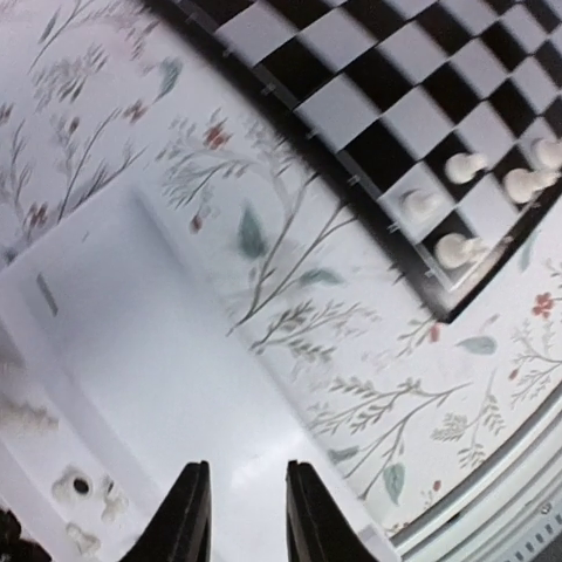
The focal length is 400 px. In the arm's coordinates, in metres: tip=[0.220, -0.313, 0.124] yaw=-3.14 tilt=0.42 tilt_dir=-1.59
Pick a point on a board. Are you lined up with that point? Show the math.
Board: at (384, 88)
Going straight down, the gripper lands at: (247, 366)
Gap right in the picture ≈ 0.074 m
Gap up in the picture ≈ 0.151 m
Picture right, in the arm's axes = (cos(yaw), sin(yaw)) = (cos(-3.14), sin(-3.14)) = (-1.000, -0.002)
Picture up, in the arm's axes = (-sin(yaw), cos(yaw)) = (0.002, -1.000)
Move = gap right × picture right + gap up × picture up = 0.074 × (-1.000, -0.002) + 0.151 × (0.002, -1.000) = (-0.074, -0.151) m
Goal = tip + move = (0.220, -0.313) + (-0.074, -0.151) = (0.146, -0.464) m
Distance to move = √((-0.074)² + (-0.151)²) = 0.168 m
Lined up (within 0.02 m)? 0.168 ≥ 0.02, so no
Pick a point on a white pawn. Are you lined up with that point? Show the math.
White pawn: at (463, 166)
Going straight down, the gripper lands at: (247, 366)
Gap right in the picture ≈ 0.117 m
Gap up in the picture ≈ 0.109 m
Picture right, in the arm's axes = (cos(yaw), sin(yaw)) = (cos(-3.14), sin(-3.14)) = (-1.000, -0.002)
Picture up, in the arm's axes = (-sin(yaw), cos(yaw)) = (0.002, -1.000)
Move = gap right × picture right + gap up × picture up = 0.117 × (-1.000, -0.002) + 0.109 × (0.002, -1.000) = (-0.117, -0.109) m
Goal = tip + move = (0.220, -0.313) + (-0.117, -0.109) = (0.103, -0.422) m
Distance to move = √((-0.117)² + (-0.109)²) = 0.160 m
Lined up (within 0.02 m)? 0.160 ≥ 0.02, so no
